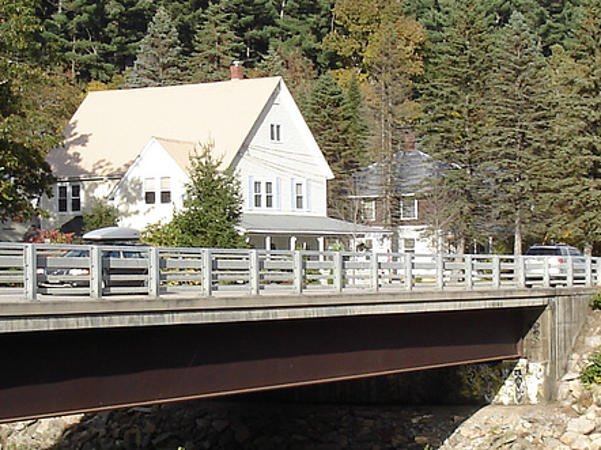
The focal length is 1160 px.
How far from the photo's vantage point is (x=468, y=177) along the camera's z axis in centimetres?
6363

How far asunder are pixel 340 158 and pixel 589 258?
39140 mm

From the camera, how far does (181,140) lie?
56.2m

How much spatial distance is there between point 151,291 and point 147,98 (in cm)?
4274

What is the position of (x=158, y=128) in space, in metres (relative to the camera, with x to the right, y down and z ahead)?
(-7.25, -4.92, 59.17)

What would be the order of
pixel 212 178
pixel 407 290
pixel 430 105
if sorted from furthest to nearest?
pixel 430 105
pixel 212 178
pixel 407 290

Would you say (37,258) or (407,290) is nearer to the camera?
(37,258)

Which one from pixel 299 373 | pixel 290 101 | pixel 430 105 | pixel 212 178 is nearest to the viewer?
pixel 299 373

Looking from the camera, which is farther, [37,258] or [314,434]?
[314,434]

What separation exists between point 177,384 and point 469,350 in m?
11.8

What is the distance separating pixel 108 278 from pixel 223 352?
10.0ft

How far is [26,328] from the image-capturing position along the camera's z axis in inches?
700

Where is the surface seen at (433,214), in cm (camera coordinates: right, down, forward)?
(731, -60, 6379)

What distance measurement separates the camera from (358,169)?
76137 millimetres

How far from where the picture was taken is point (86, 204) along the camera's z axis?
2233 inches

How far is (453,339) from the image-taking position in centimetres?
3002

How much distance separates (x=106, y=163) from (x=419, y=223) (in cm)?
1907

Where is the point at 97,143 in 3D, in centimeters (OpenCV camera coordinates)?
(-1041, -418, 5940)

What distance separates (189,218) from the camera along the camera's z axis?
4034 cm

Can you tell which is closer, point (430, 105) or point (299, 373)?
point (299, 373)

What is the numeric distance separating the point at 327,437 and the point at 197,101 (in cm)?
3065

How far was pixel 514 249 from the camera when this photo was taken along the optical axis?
64612mm

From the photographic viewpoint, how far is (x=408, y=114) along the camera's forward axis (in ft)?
244
